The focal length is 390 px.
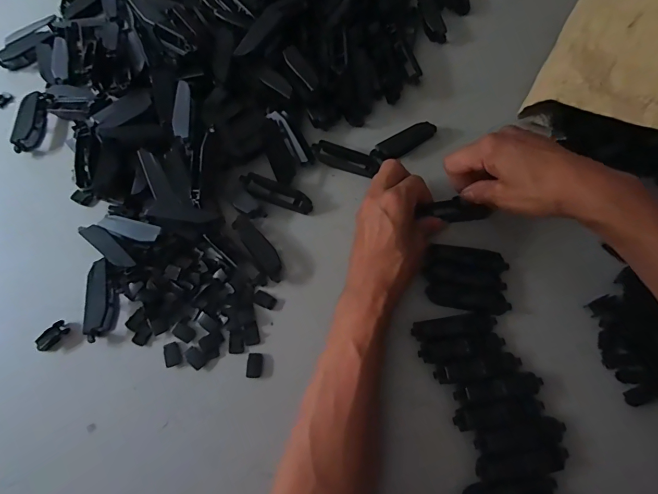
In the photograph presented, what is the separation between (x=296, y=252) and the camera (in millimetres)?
380

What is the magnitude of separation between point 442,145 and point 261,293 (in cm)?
24.5

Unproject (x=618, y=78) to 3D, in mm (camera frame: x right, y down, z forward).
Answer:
(273, -159, 366)

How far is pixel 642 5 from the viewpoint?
0.381 metres

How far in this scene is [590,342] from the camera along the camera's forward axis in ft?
1.145

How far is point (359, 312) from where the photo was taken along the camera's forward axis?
31.6 cm

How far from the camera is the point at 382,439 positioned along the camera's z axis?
0.315m

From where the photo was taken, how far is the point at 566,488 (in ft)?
1.014

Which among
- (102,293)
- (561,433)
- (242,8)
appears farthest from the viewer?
(242,8)

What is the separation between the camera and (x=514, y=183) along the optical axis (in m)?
0.296

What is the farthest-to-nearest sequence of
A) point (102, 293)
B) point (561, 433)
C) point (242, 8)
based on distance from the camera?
1. point (242, 8)
2. point (102, 293)
3. point (561, 433)

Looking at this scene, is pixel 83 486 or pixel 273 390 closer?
pixel 273 390

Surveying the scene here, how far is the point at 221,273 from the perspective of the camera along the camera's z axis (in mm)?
371

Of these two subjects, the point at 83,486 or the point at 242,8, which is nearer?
the point at 83,486

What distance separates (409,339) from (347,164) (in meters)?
0.185

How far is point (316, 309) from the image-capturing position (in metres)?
0.357

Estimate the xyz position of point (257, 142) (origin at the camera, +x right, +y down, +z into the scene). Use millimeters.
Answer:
(-74, -107, 396)

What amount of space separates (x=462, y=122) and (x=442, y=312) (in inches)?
8.44

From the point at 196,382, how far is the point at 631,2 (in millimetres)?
557

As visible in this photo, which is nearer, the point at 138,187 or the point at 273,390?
the point at 273,390

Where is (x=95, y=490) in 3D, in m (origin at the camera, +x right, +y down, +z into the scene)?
(-0.232, 0.240, 0.395)

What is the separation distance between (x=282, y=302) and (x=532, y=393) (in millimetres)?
227

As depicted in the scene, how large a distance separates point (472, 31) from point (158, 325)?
0.489 meters
